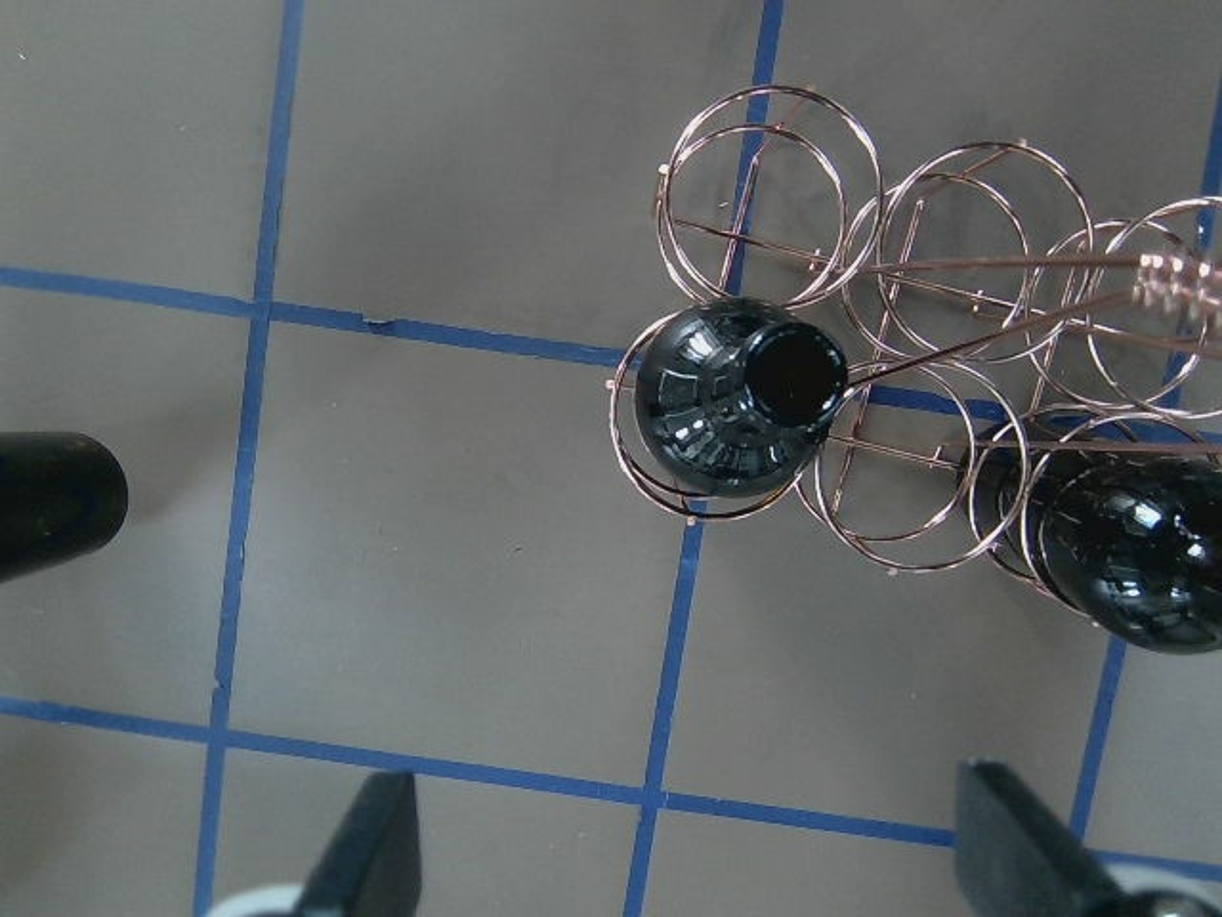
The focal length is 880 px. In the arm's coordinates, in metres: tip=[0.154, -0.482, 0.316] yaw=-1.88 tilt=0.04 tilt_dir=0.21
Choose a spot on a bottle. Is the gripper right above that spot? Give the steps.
Bottle: at (739, 383)
Going straight down, the gripper lands at: (652, 534)
Offset right in the image ≈ 0.018 m
Offset up in the image ≈ 0.074 m
Image right, in the arm's axes = (cos(yaw), sin(yaw)) = (cos(-1.88), sin(-1.88)) = (-0.304, -0.953)
Image up, in the arm's axes = (-sin(yaw), cos(yaw)) = (0.953, -0.304)
Move = offset right × image right + offset up × image up = 0.018 × (-0.304, -0.953) + 0.074 × (0.953, -0.304) = (0.065, -0.040) m
Goal = tip + move = (0.154, -0.482) + (0.065, -0.040) = (0.219, -0.522) m
Length of the move = √(0.065² + (-0.040)²) = 0.076 m
Lined up (within 0.02 m)? 0.076 ≥ 0.02, so no
